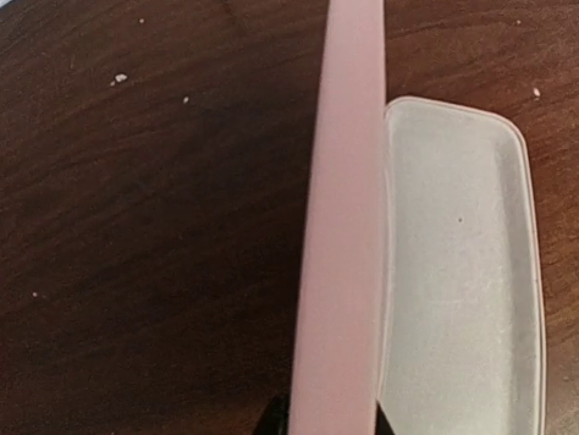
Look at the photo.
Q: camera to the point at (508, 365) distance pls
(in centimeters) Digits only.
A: 13.8
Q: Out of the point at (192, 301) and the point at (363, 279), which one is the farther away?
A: point at (192, 301)
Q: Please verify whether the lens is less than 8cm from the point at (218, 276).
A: no
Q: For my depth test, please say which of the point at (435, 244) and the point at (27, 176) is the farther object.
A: point at (27, 176)
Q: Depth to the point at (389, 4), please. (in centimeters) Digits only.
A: 22.4
